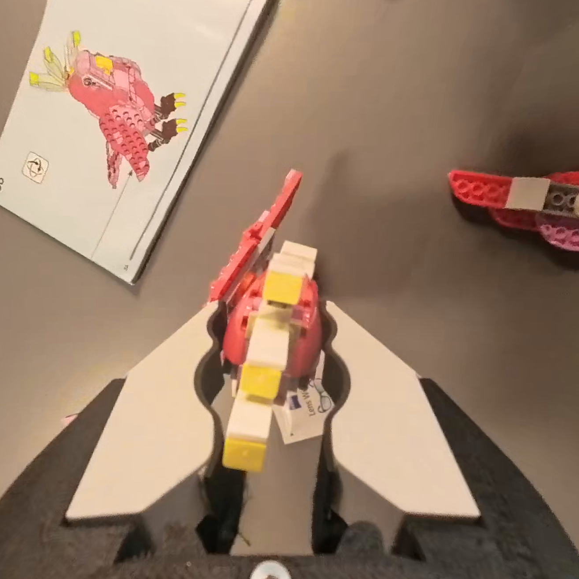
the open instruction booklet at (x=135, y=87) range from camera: 239 millimetres
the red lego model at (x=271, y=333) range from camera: 100 millimetres
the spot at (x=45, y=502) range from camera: 57 millimetres
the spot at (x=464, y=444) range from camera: 74 millimetres
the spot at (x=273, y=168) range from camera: 234 millimetres
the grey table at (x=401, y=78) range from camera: 227 millimetres
